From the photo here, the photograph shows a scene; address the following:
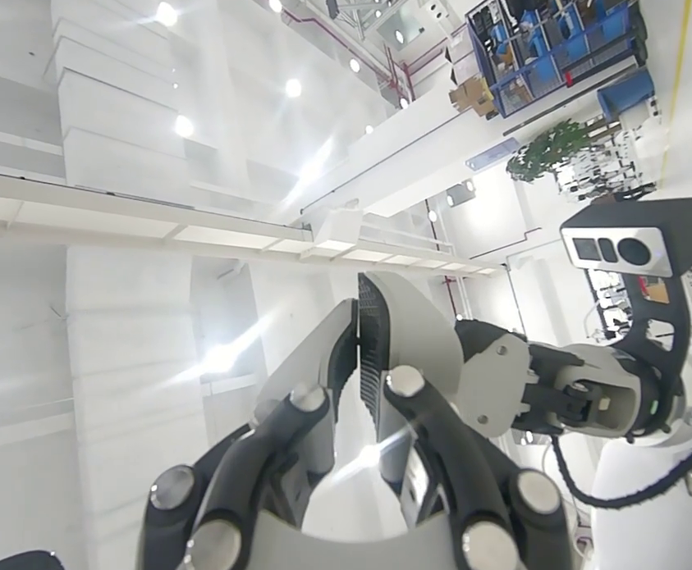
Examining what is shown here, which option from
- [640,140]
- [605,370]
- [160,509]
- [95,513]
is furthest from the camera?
[640,140]

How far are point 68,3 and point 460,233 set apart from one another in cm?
665.1

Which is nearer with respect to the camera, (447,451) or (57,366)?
(447,451)

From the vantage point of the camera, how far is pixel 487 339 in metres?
0.192

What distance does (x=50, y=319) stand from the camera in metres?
3.937

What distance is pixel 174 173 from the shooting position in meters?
4.371

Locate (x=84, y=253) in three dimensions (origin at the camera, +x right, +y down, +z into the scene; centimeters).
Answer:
(-281.5, -33.7, 405.6)

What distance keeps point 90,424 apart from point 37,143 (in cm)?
291.5

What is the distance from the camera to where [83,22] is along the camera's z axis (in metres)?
3.925

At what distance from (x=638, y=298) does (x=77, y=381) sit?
190.90 inches

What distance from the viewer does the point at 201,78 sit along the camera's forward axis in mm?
4845

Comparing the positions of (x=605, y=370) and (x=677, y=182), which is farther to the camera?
(x=677, y=182)

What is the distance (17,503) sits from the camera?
3476 mm

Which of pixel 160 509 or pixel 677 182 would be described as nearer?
pixel 160 509

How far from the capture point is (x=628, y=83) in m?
4.316

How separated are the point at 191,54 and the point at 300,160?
201.7 cm

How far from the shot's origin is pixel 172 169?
4.362 metres

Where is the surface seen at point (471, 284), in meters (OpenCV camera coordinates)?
(2.680, -0.003, 7.651)

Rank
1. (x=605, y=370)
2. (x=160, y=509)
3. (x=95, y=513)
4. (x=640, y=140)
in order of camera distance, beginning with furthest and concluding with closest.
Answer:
(x=640, y=140), (x=95, y=513), (x=605, y=370), (x=160, y=509)

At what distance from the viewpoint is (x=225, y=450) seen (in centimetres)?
7.9

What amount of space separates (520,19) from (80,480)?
22.919 feet

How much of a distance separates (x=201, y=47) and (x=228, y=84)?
51.3cm

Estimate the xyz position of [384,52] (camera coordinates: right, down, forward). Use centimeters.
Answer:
(73.4, -429.2, 680.3)
